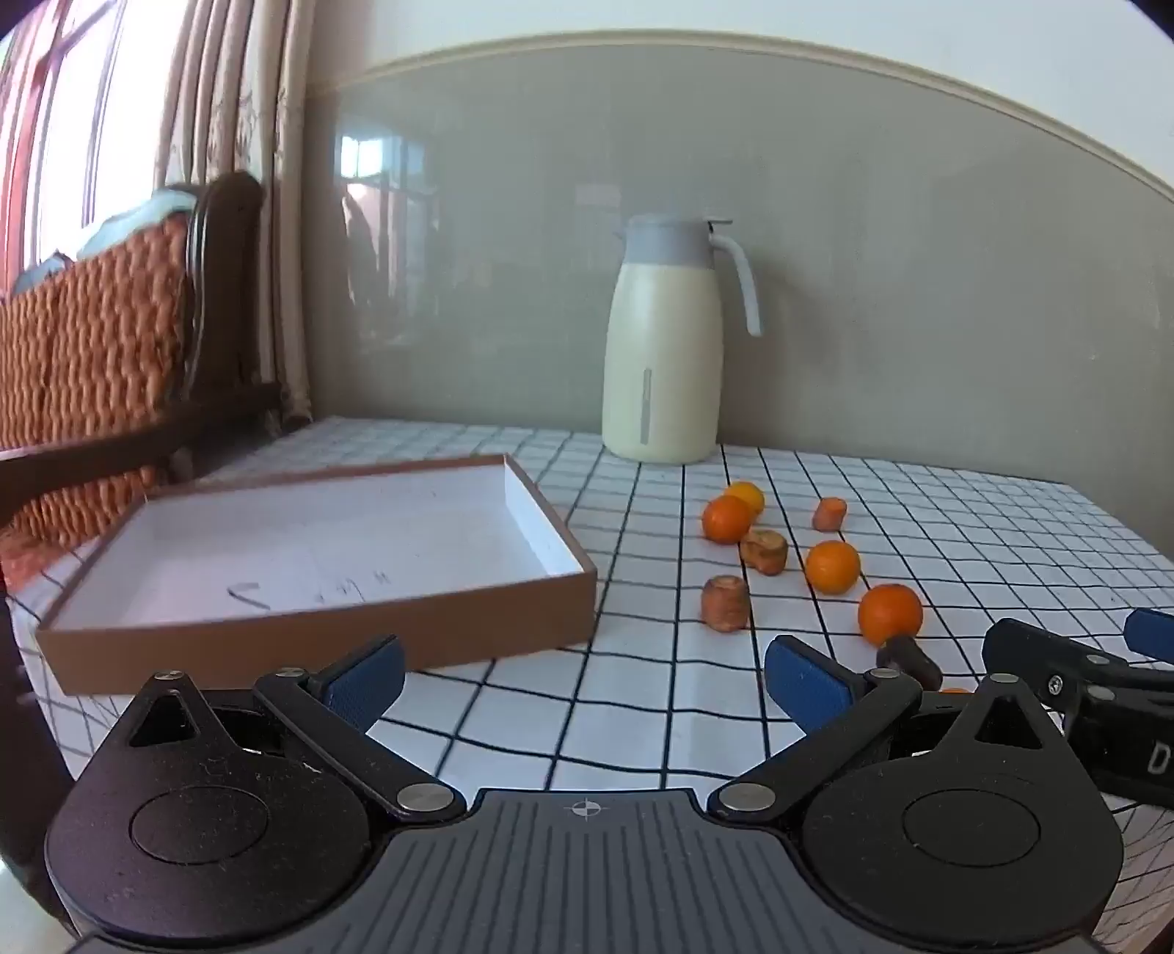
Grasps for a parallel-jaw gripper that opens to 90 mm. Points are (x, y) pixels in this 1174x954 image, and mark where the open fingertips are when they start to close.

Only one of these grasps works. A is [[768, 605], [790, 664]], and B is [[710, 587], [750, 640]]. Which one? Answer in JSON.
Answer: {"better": "B", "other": "misses"}

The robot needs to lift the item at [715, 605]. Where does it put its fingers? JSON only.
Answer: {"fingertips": [[671, 620], [770, 605]]}

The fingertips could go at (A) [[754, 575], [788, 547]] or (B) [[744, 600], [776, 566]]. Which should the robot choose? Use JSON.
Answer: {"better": "A", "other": "finger_hits_object"}

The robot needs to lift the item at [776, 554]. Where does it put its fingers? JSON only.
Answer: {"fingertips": [[716, 560], [805, 553]]}

